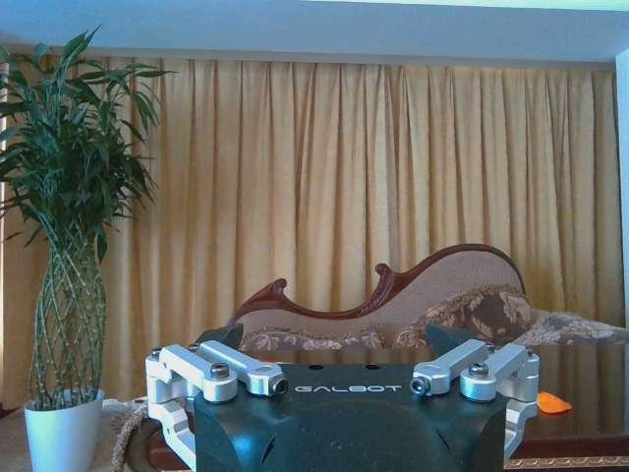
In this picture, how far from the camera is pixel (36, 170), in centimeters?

Approximately 174.9 cm.

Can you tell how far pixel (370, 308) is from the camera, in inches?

Approximately 82.7 in.

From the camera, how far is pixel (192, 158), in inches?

Approximately 101.9 in.

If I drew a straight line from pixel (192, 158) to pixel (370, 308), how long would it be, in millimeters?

Approximately 1530 mm.

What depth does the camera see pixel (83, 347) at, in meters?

Approximately 1.968 m.

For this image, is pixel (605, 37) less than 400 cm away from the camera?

Yes.

